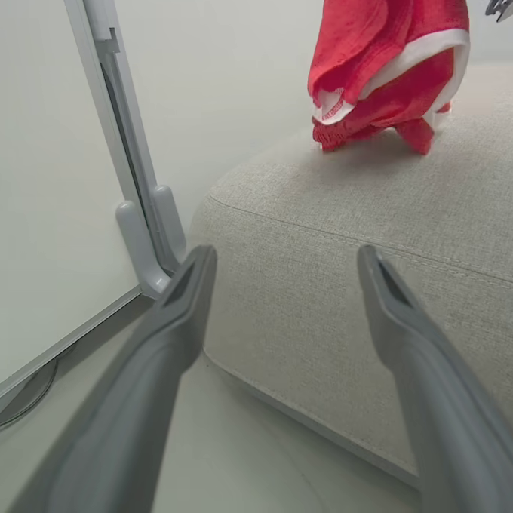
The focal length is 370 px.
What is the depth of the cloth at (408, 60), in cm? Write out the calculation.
Real size ≈ 13.0 cm
Opposite edges: (313, 57), (466, 63)
Apparent size = √((466 - 313)² + (63 - 57)²) = 153 px
Depth = focal length · real size / apparent size = 370 · 13.0 / 153 = 31.4 cm
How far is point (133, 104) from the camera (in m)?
0.597
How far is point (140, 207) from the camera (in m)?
0.657
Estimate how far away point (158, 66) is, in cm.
61.8
